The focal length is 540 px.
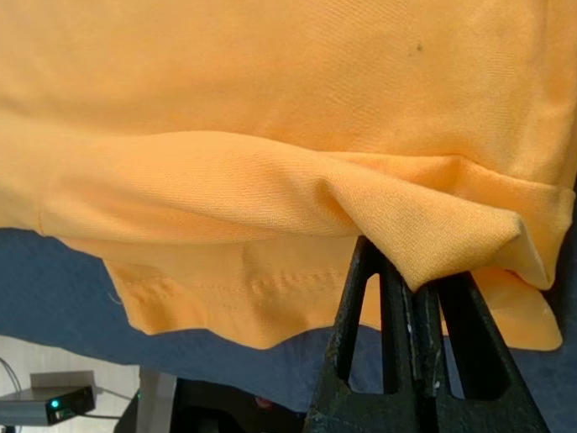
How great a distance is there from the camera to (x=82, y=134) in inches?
8.43

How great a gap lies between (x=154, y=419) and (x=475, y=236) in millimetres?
700

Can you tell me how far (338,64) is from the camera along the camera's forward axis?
0.151 meters

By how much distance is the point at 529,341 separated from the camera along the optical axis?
136 mm

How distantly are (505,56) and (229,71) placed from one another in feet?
0.281

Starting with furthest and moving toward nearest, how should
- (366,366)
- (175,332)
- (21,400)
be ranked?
1. (21,400)
2. (175,332)
3. (366,366)

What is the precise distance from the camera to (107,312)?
0.265m

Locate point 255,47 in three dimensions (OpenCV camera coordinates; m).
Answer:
(-0.009, -0.050, 0.168)

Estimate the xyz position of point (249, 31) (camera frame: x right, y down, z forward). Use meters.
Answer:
(-0.011, -0.056, 0.170)

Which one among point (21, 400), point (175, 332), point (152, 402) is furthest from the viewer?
point (21, 400)

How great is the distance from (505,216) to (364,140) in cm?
5.4

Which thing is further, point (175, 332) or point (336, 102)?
point (175, 332)

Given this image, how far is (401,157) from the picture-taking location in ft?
0.453

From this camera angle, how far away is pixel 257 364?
0.773 ft

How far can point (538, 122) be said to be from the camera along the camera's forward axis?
0.119m

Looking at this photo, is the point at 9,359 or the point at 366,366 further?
the point at 9,359

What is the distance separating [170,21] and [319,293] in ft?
0.336

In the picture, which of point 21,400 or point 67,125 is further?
point 21,400

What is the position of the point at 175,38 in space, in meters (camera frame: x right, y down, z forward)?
(-0.036, -0.058, 0.188)

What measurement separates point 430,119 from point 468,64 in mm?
16

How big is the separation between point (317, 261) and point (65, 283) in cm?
15.3

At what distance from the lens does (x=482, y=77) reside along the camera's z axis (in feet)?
0.417

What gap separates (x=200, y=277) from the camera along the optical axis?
0.198 meters
